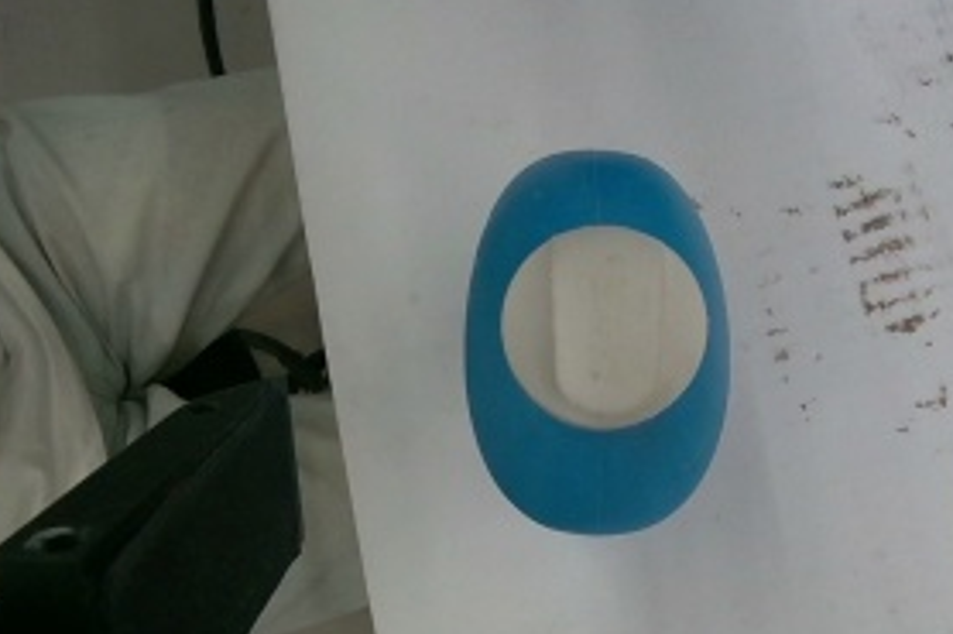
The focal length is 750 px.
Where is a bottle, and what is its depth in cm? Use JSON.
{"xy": [601, 344], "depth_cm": 10.9}
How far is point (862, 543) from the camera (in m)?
0.296
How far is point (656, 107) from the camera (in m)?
0.325
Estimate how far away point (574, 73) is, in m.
0.328
